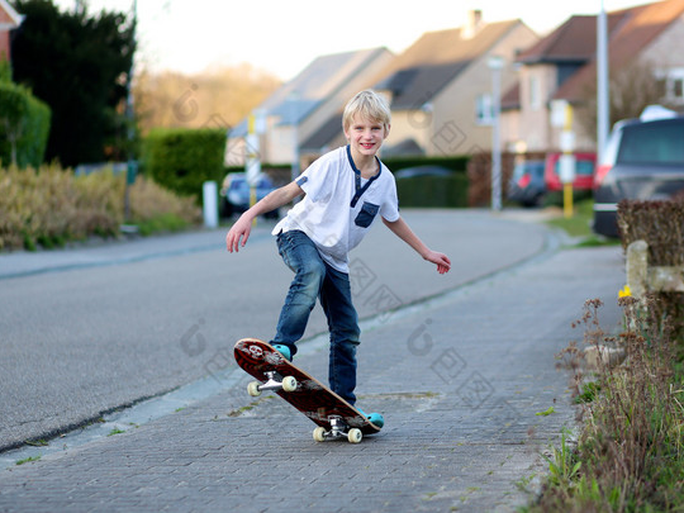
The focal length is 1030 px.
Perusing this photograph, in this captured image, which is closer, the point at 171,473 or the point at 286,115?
the point at 171,473

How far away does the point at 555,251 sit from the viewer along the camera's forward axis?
1859cm

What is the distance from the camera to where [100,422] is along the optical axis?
5.84 metres

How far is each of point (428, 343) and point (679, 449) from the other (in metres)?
4.08

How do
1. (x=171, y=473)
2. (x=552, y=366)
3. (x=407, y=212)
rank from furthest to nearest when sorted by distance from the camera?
(x=407, y=212) → (x=552, y=366) → (x=171, y=473)

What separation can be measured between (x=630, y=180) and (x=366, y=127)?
9602mm

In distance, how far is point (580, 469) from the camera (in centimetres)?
406

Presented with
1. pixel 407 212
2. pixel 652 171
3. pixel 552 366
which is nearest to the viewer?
pixel 552 366

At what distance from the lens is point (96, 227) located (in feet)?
64.5

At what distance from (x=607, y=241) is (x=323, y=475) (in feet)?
52.4

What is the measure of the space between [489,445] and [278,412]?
1.52m

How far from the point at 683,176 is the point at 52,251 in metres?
10.2

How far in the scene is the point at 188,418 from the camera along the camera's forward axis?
586 cm

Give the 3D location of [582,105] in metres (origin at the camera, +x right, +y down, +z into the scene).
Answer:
(10.04, -6.30, 42.97)

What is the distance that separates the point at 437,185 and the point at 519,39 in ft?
69.4

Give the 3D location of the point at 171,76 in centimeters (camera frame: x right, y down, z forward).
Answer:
(-646, -682, 3894)

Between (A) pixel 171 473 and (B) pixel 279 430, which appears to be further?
(B) pixel 279 430

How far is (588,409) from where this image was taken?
5.25 m

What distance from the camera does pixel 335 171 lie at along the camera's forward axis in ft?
16.3

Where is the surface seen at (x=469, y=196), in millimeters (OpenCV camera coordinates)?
(5478, -2562, 44219)

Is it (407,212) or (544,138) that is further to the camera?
(544,138)

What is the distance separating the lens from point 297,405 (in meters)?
4.99

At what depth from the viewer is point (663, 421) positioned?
14.3 feet
